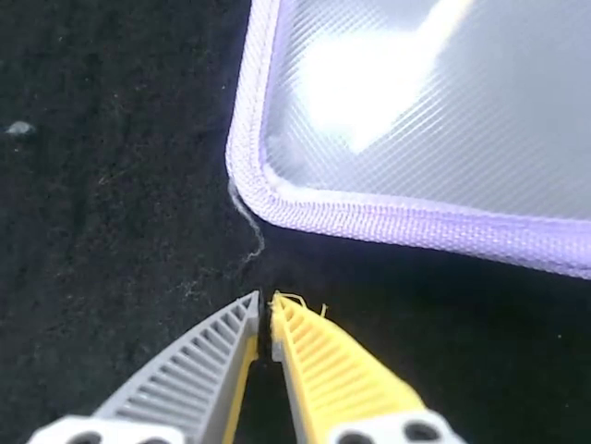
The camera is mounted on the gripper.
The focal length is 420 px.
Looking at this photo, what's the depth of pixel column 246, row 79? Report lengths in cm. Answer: 13.6
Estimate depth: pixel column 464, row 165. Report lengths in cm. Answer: 13.6
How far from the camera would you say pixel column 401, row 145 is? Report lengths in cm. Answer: 13.7
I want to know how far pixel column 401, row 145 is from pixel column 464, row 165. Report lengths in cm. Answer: 2.1
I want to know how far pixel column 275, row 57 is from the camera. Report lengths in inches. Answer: 5.4
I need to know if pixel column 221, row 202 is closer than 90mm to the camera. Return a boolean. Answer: false
